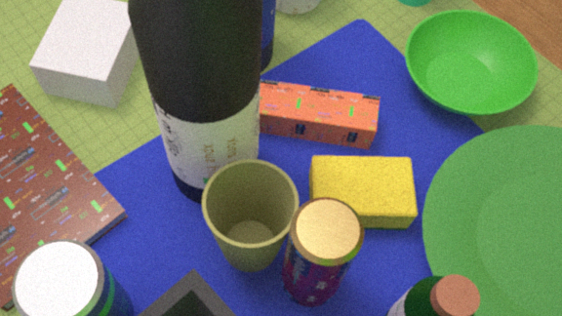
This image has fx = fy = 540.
Any idea how far the bowl located at (470, 62) is from the cup located at (250, 212) in inches? A rough figure will do. Tell me briefly. -> ~12 inches
what is distance of the bowl located at (470, 62) to the camera
(in inches) A rough figure will do. Tell me briefly. -> 25 inches from the camera.
Camera distance of the cup located at (250, 212) in inches? A rough figure will do. Tell me briefly. -> Roughly 20 inches from the viewpoint.
Looking at this photo, what's the depth of point (452, 308) in inches? A rough figure will do. Tell me briefly. -> Maybe 15 inches.
How far off is point (59, 154) from whoever took this picture in inches? A rough figure will do. Tell me briefly. -> 21 inches or so.
